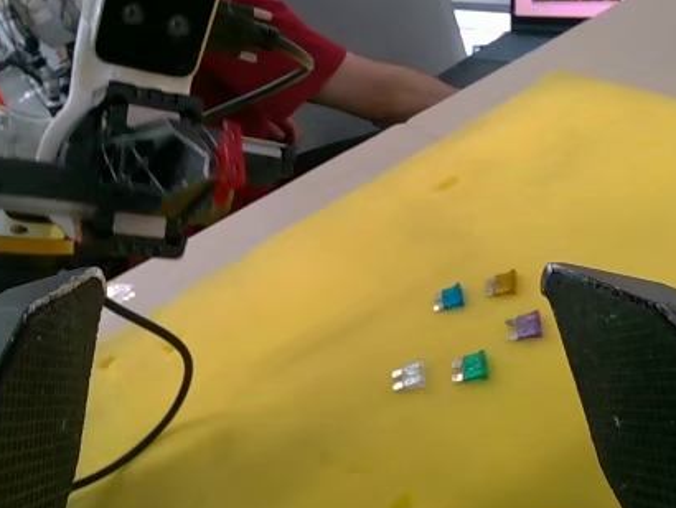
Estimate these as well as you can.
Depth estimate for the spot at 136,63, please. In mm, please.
Close to 231 millimetres.

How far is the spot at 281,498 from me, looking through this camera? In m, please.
Looks like 0.329 metres.

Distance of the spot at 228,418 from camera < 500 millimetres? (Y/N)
Y.

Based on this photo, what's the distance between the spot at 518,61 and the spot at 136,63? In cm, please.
Estimated: 56.8 centimetres.

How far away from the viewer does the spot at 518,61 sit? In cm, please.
Roughly 71.4 centimetres from the viewpoint.

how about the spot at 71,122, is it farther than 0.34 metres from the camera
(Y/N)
N.

